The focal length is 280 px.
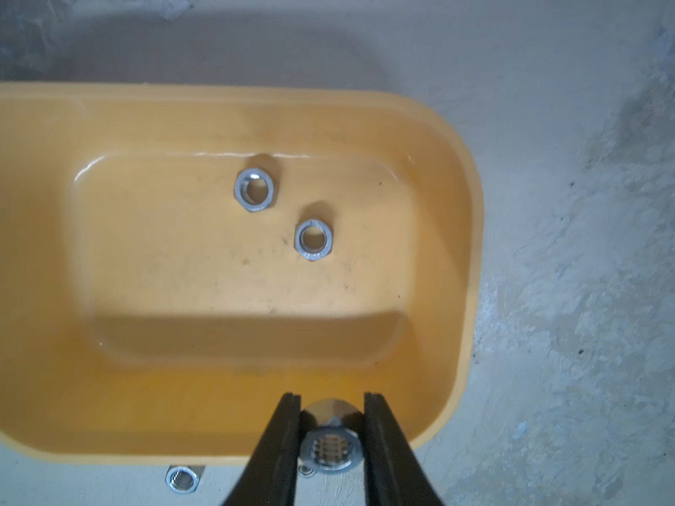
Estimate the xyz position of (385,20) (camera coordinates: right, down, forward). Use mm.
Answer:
(29, -130, 170)

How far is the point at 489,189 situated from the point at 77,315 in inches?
11.04

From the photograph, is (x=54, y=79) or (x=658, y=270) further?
(x=658, y=270)

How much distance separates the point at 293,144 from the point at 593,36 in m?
0.195

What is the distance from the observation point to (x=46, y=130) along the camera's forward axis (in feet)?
0.445

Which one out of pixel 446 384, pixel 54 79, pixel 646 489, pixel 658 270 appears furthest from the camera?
pixel 646 489

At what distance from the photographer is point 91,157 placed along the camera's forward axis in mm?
170

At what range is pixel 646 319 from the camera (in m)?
0.213

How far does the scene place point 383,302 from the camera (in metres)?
0.198

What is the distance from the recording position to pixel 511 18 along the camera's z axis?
0.173m

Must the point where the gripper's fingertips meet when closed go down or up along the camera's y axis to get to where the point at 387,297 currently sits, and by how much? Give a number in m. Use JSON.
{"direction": "up", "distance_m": 0.021}

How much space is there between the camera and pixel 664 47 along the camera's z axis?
0.180 m

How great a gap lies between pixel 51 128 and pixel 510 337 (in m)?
0.300

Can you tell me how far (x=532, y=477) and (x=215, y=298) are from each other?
11.10 inches

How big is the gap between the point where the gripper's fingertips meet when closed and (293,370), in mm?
114

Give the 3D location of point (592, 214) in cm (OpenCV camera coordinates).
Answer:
(17.3, -2.4, 19.7)

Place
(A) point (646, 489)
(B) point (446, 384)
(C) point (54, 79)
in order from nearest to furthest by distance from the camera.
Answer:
(B) point (446, 384), (C) point (54, 79), (A) point (646, 489)

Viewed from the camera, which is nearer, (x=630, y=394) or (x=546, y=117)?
(x=546, y=117)

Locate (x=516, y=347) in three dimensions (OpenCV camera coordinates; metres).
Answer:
(0.132, 0.065, 0.213)

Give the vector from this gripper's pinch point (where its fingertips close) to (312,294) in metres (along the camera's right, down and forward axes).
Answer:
(-0.016, -0.024, 0.100)

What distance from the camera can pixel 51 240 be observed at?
0.164 m

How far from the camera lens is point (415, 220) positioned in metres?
0.189

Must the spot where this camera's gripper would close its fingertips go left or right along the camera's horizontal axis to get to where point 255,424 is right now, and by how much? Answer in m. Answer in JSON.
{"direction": "left", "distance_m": 0.044}

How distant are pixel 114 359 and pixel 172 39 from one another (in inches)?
7.65

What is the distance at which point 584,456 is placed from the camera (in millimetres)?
232

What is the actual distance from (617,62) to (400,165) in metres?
0.148

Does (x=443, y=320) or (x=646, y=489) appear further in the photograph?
(x=646, y=489)
